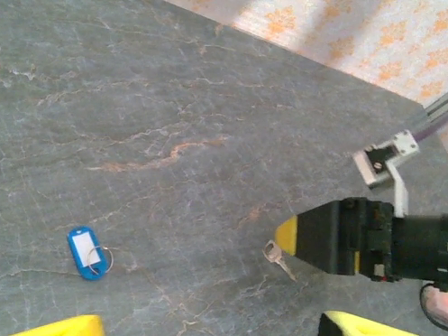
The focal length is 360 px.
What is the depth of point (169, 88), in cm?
43.8
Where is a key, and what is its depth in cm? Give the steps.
Location: (269, 250)
Endpoints: (265, 246), (292, 272)
Span in the image = sqrt((292 - 265)^2 + (272 - 246)^2) = 37 px
Actual span ≈ 4.2 cm
Distance from the camera = focal length * actual span / span in the image = 360 * 4.2 / 37 = 40.9 cm
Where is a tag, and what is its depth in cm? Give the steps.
Location: (85, 246)
Endpoints: (79, 227), (97, 279)
Span in the image = sqrt((97 - 79)^2 + (279 - 227)^2) = 55 px
Actual span ≈ 4.7 cm
Distance from the camera = focal length * actual span / span in the image = 360 * 4.7 / 55 = 30.8 cm
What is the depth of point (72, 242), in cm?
29.2
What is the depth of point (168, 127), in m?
0.407
